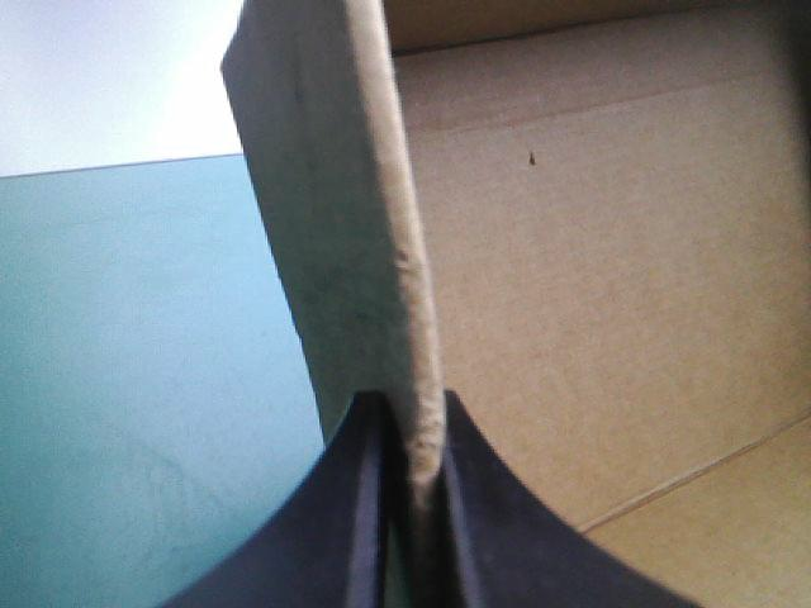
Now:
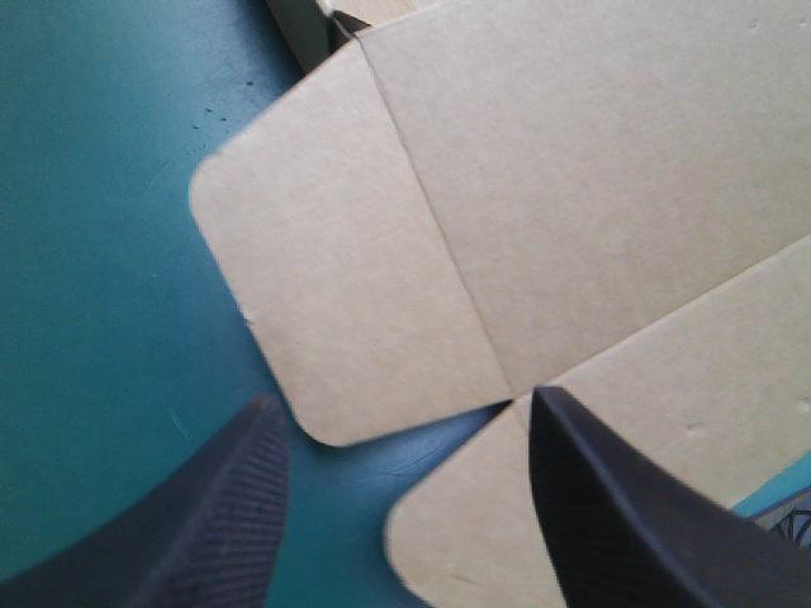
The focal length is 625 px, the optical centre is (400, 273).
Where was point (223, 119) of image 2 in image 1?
out of view
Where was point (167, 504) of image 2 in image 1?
on the gripper
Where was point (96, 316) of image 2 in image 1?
out of view
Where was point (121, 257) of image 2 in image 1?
out of view
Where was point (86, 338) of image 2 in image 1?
out of view
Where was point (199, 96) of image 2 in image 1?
out of view
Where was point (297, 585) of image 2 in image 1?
out of view
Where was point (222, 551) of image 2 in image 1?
on the gripper
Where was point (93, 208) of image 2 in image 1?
out of view
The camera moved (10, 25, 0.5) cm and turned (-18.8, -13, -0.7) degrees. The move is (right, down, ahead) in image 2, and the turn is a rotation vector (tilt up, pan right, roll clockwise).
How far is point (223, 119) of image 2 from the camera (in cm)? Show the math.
Match in image 1: out of view, so can't triangulate
Depth ≈ 36.4 cm
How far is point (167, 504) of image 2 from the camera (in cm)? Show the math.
Match in image 1: it moves with the camera, so can't triangulate
Depth ≈ 8.1 cm
